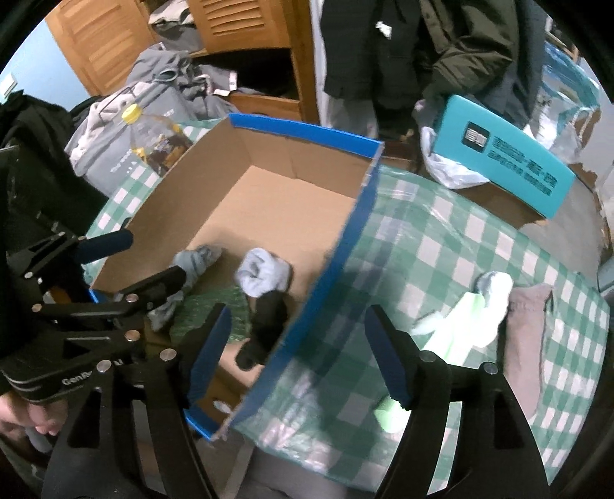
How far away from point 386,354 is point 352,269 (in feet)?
0.63

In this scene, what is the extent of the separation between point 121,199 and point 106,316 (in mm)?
468

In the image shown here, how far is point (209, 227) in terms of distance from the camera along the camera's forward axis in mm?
341

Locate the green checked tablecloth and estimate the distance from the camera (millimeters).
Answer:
[461,238], 266 millimeters

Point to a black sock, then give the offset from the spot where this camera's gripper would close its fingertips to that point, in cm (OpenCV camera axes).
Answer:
(269,323), offset (-2.9, 3.7, 9.6)

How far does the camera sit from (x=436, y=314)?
0.23m

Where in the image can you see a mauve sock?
[526,330]

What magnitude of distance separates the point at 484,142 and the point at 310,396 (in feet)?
1.66

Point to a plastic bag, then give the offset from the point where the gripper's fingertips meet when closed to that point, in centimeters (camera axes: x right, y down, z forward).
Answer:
(453, 169), offset (31.1, -19.4, 25.1)

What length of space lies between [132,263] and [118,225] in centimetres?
22.5

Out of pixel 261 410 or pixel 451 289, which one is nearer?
pixel 261 410

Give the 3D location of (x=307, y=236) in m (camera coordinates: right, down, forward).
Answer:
(0.013, -0.015, 0.307)

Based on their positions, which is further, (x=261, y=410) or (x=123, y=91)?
(x=123, y=91)

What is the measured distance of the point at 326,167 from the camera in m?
0.29

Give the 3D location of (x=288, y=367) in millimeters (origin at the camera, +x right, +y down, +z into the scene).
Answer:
(-10, 131, 236)

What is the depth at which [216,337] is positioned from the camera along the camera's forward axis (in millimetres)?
93

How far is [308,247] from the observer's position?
30.0 centimetres

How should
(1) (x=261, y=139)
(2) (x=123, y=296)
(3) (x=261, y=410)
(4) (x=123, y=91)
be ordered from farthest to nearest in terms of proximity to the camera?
(4) (x=123, y=91) → (1) (x=261, y=139) → (3) (x=261, y=410) → (2) (x=123, y=296)

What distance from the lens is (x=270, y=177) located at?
0.36 m

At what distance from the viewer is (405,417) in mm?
193

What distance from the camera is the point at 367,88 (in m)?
0.43
